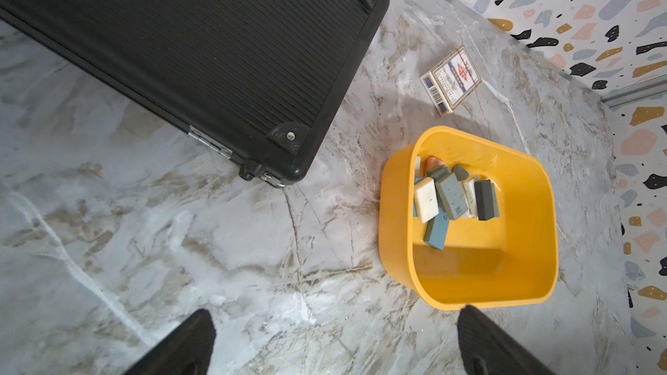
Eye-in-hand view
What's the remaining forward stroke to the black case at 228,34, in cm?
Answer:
13.8cm
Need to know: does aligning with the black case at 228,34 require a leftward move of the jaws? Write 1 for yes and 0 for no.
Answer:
1
